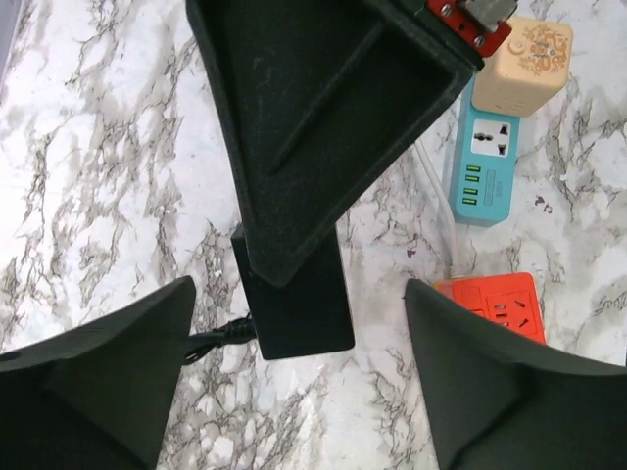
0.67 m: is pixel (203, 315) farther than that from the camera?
No.
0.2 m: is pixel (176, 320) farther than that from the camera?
No.
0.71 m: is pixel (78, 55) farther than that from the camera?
No.
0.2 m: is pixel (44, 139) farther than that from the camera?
Yes.
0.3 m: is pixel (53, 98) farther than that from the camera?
Yes.
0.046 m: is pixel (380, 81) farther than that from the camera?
Yes.
